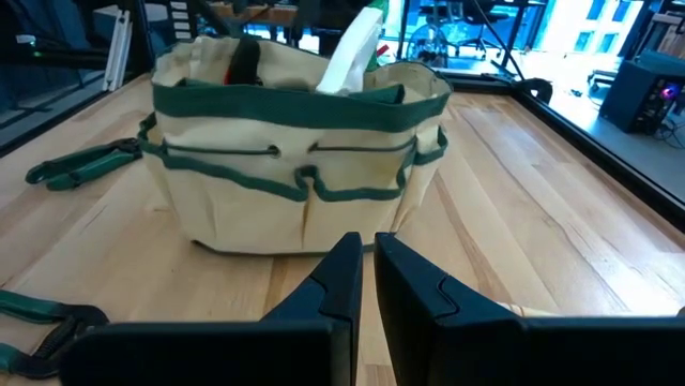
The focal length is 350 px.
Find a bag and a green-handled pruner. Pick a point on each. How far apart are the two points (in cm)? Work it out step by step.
Bag: at (289, 166), depth ≈ 21.5 cm
Green-handled pruner: at (36, 366), depth ≈ 19.1 cm
Offset in the image plane ≈ 17.7 cm
Depth offset = 21.5 - 19.1 = 2.4 cm
Distance = √(offset in the image plane² + depth offset²) = √(17.7² + 2.4²) = 17.9 cm
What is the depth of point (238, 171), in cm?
21.7
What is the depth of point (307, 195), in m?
0.228
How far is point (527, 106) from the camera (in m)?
0.636
